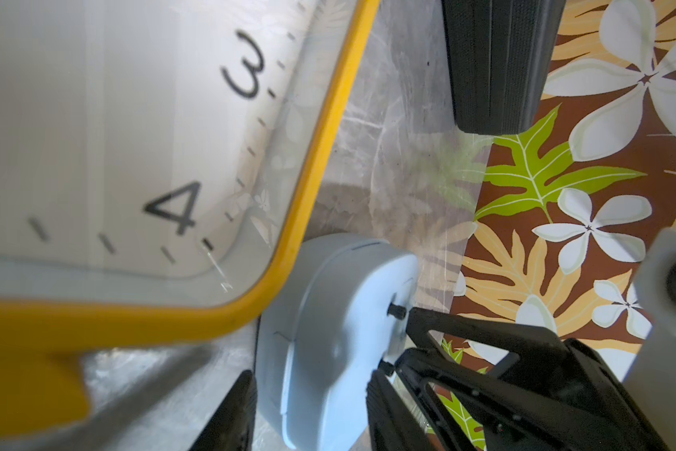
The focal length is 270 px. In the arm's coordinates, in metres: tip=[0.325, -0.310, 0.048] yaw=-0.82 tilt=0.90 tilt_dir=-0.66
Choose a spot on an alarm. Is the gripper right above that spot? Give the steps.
Alarm: at (327, 331)
Going straight down, the gripper lands at: (298, 379)
Error right in the image ≈ 0.009 m
Error up in the image ≈ 0.018 m
Image right, in the arm's axes = (cos(yaw), sin(yaw)) = (cos(-0.82), sin(-0.82)) = (0.682, -0.731)
Image up, in the arm's axes = (-sin(yaw), cos(yaw)) = (0.731, 0.682)
Move = error right * image right + error up * image up = 0.009 * (0.682, -0.731) + 0.018 * (0.731, 0.682) = (0.019, 0.006) m
New position = tip + move = (0.325, -0.310) + (0.019, 0.006) = (0.344, -0.304) m
Distance to move = sqrt(0.019^2 + 0.006^2) = 0.01992 m
Lined up (within 0.02 m)? 0.01992 < 0.02, so yes
